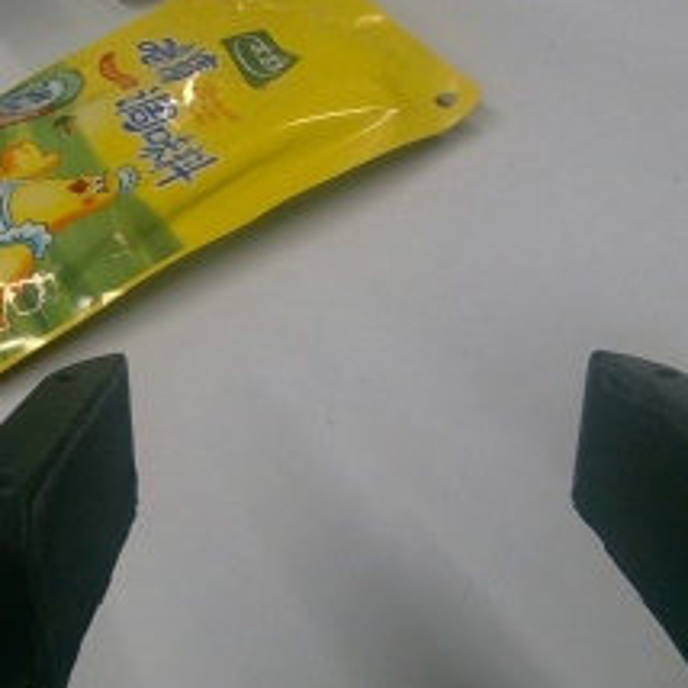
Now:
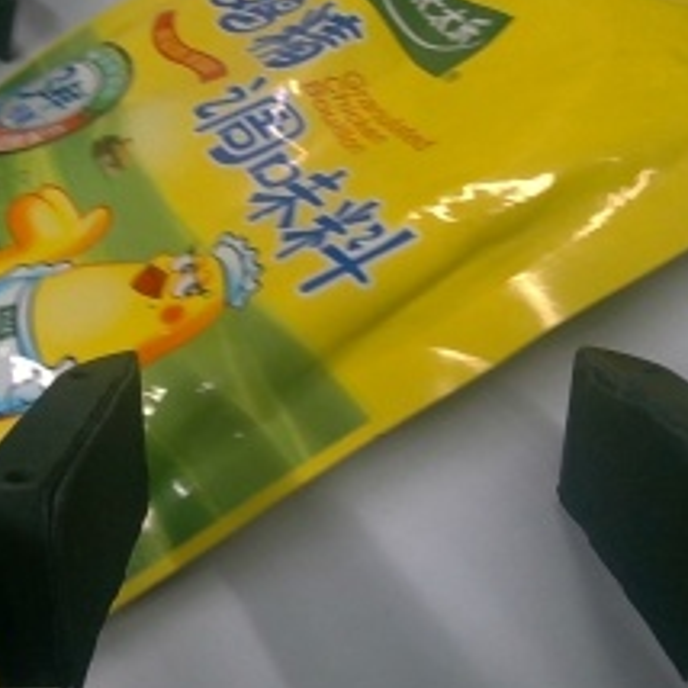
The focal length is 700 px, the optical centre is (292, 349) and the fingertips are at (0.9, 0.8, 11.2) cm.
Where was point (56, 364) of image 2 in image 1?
[20, 225]
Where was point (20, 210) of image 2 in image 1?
[8, 153]
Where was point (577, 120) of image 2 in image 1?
[317, 106]
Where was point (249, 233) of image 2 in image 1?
[137, 164]
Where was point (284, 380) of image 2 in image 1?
[143, 229]
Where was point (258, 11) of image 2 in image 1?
[165, 53]
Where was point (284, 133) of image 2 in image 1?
[166, 116]
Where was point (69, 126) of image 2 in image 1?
[41, 112]
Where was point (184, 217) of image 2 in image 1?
[103, 157]
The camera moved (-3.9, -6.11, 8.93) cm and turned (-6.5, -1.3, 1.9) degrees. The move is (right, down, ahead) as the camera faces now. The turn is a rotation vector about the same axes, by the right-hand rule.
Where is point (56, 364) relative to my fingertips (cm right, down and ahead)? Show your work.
In image 1: (20, 225)
Lens distortion: small
Without the rotation = (20, 225) rotated by (6.5, 1.3, -1.9) degrees = (26, 152)
Shift in y = 152 − 364 = -212 px
Pixels from centre = 152 − 349 = -197 px
Depth = (focal length × move down − pixels from centre × move ahead) / shift = (700 × (-6.11) − (-197) × 8.93) / (-212) = (-4277 − (-1759.21)) / (-212) = -2517.79 / (-212) = 11.9 cm
Right of the camera = (x − centre x) × depth / focal length = (56 − 292) × 11.9 / 700 = -4.0 cm
Down from the camera = (y − centre y) × depth / focal length = (364 − 349) × 11.9 / 700 = 0.3 cm
Offset = (right, down, depth) − fingertips = (-4.0, 0.3, 11.9) − (0.9, 0.8, 11.2) = (-4.9, -0.5, 0.7) cm
Would the fingertips close on that exact spot? maybe
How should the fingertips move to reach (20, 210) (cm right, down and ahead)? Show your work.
In image 1: (8, 153)
Lens distortion: small
Without the rotation = (8, 153) rotated by (6.5, 1.3, -1.9) degrees = (8, 76)
Shift in y = 76 − 210 = -134 px
Pixels from centre = 76 − 349 = -273 px
Depth = (focal length × move down − pixels from centre × move ahead) / shift = (700 × (-6.11) − (-273) × 8.93) / (-134) = (-4277 − (-2437.89)) / (-134) = -1839.11 / (-134) = 13.7 cm
Right of the camera = (x − centre x) × depth / focal length = (20 − 292) × 13.7 / 700 = -5.3 cm
Down from the camera = (y − centre y) × depth / focal length = (210 − 349) × 13.7 / 700 = -2.7 cm
Offset = (right, down, depth) − fingertips = (-5.3, -2.7, 13.7) − (0.9, 0.8, 11.2) = (-6.2, -3.5, 2.5) cm
Would the fingertips close on that exact spot? no
